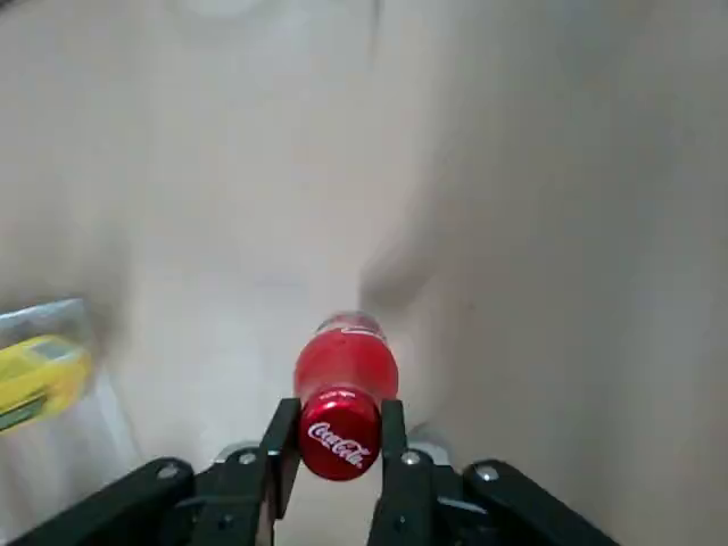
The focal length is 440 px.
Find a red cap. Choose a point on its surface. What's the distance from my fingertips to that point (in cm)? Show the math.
Where the fingertips would meet: at (342, 422), depth ~ 15.6 cm
Red cap: at (339, 435), depth ~ 13.4 cm
Ahead = object depth - fingertip depth = 13.4 - 15.6 = -2.2 cm
Right of the fingertips ~ 0.0 cm
Down from the fingertips ~ -0.3 cm
Straight-line distance = sqrt(ahead**2 + right**2 + down**2) = sqrt((-2.2)**2 + 0.0**2 + (-0.3)**2) = 2.2 cm
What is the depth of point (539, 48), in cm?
36.3
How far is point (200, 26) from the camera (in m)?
0.38
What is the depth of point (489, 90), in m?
0.37
